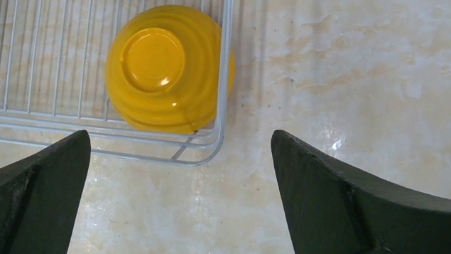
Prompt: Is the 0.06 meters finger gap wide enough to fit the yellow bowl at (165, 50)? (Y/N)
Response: N

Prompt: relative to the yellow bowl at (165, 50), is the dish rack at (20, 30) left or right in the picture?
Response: left

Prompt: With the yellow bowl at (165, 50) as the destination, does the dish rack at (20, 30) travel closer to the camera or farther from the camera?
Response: closer

